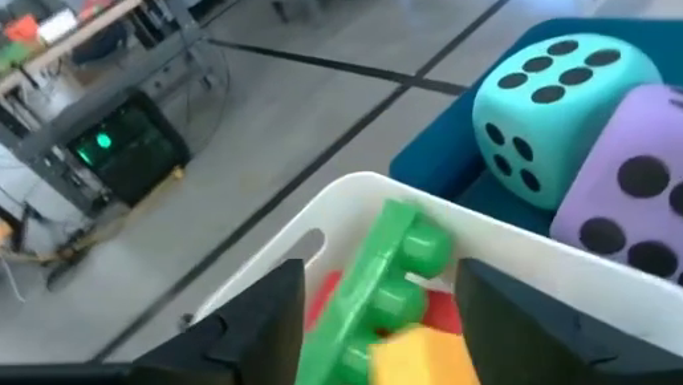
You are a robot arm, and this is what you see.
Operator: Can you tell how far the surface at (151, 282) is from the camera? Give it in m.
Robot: 1.928 m
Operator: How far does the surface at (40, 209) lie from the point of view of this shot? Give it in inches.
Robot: 113.0 in
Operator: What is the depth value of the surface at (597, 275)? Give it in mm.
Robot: 158 mm
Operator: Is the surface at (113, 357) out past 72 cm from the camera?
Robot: yes
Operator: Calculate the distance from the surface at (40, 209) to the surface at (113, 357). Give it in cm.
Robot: 172.1 cm
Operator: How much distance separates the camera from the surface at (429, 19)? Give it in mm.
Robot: 2643 mm
